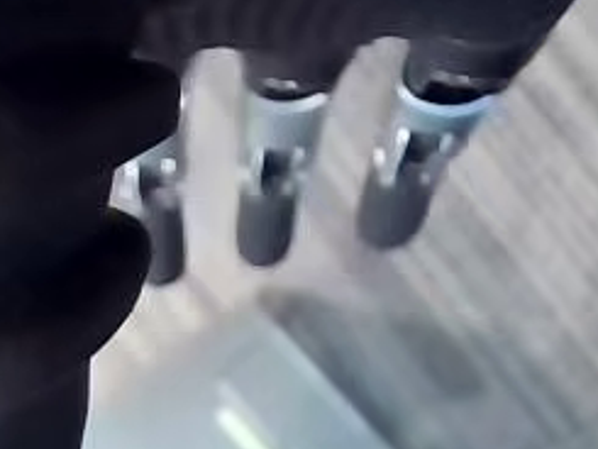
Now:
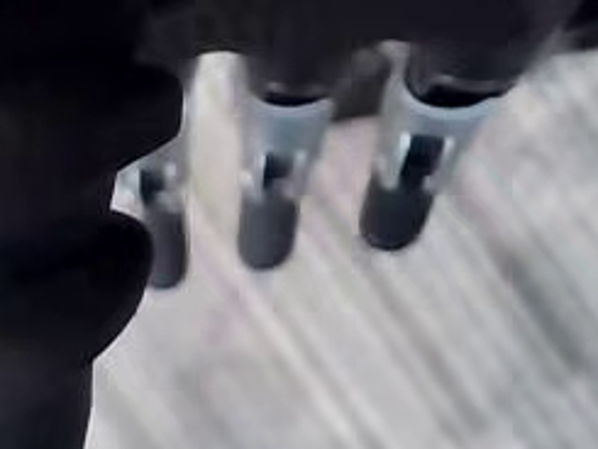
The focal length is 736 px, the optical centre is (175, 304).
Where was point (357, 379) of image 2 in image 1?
out of view
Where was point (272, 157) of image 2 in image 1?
on the gripper
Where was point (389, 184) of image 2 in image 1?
on the gripper
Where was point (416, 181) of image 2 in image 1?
on the gripper
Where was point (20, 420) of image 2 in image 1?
on the gripper
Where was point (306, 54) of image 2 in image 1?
on the gripper
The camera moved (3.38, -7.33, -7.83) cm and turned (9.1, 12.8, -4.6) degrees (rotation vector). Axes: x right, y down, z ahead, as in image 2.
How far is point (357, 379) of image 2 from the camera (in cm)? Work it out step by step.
Same point in image 1: out of view, so can't triangulate
Depth ≈ 55.9 cm
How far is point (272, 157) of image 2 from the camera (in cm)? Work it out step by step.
Same point in image 1: it moves with the camera, so can't triangulate
Depth ≈ 15.1 cm
